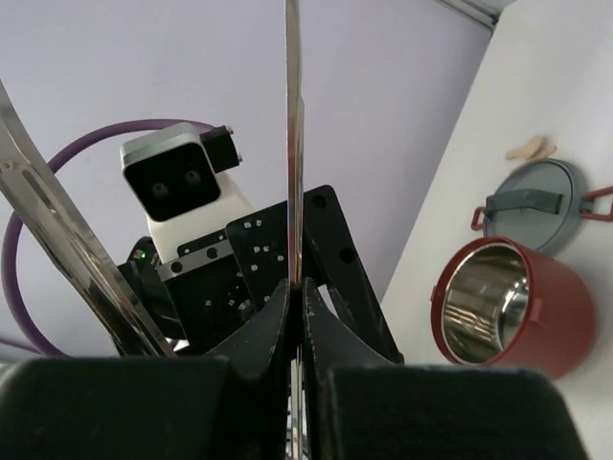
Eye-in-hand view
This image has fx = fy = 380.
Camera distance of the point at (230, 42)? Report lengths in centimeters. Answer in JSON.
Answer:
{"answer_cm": 71.3}
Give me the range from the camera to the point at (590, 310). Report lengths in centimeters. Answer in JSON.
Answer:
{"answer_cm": 35.3}
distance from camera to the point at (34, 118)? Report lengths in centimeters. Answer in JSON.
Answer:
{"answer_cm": 67.2}
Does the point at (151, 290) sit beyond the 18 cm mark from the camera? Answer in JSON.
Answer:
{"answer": true}
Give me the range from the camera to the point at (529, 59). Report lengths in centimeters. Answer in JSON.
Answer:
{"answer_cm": 60.1}
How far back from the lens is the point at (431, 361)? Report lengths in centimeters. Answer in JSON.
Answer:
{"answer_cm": 57.1}
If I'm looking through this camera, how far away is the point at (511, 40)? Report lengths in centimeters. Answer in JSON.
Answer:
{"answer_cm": 66.7}
